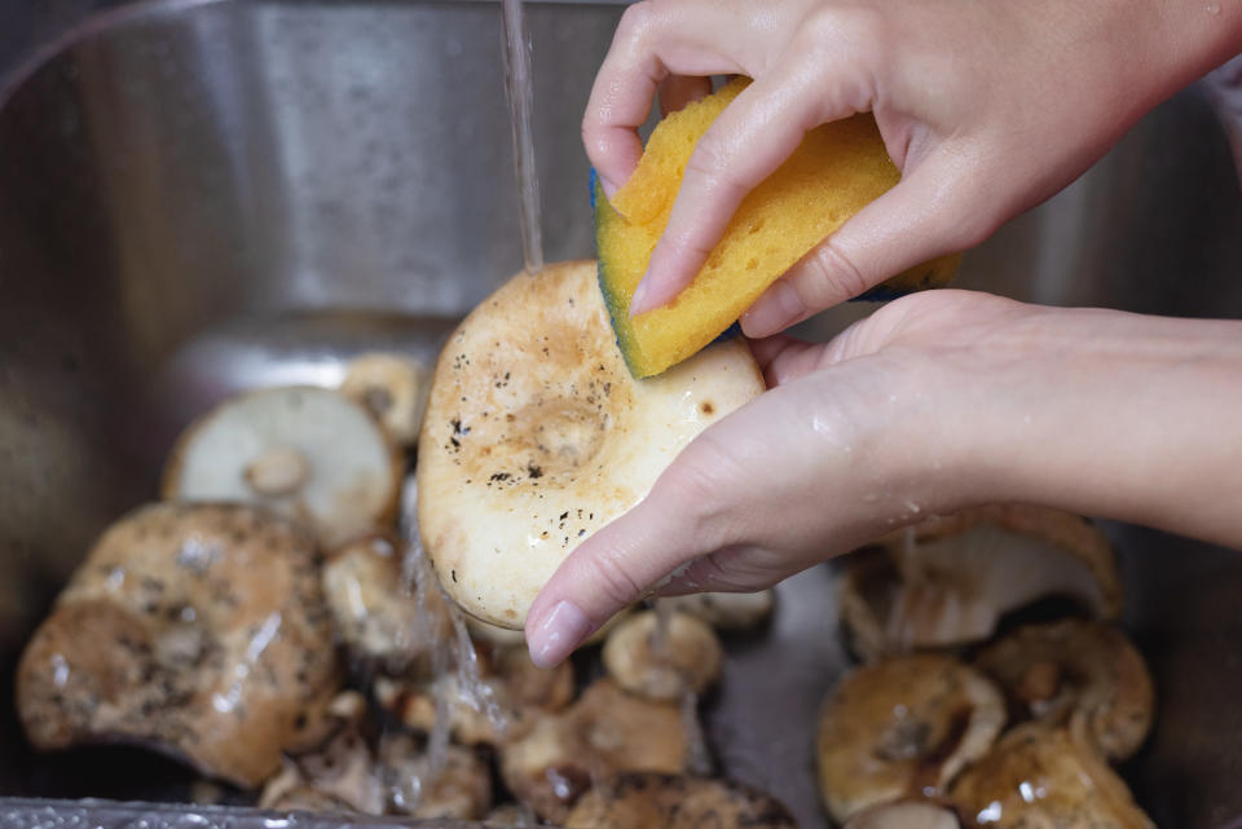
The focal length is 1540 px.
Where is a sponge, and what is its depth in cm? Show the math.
Pixel: (749, 233)
Edges: (602, 287), (889, 161)
Span in pixels = √((889 − 602)² + (287 − 161)²) = 313 px
Actual span ≈ 7.8 cm
Depth = focal length × actual span ÷ span in pixels = 1540 × 7.8 ÷ 313 = 38.4 cm
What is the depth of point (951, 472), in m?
0.344
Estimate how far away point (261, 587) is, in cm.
49.3
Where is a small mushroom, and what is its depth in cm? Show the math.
Pixel: (188, 642)
Edges: (17, 678), (325, 613)
Span in pixels = √((325 − 17)² + (678 − 613)²) = 315 px
Actual span ≈ 9.9 cm
Depth = focal length × actual span ÷ span in pixels = 1540 × 9.9 ÷ 315 = 48.4 cm
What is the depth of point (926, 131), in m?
0.374
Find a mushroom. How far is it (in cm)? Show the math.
Pixel: (549, 435)
Edges: (437, 572), (732, 339)
Span in pixels = √((732 − 437)² + (572 − 339)²) = 376 px
Actual span ≈ 9.6 cm
Depth = focal length × actual span ÷ span in pixels = 1540 × 9.6 ÷ 376 = 39.3 cm
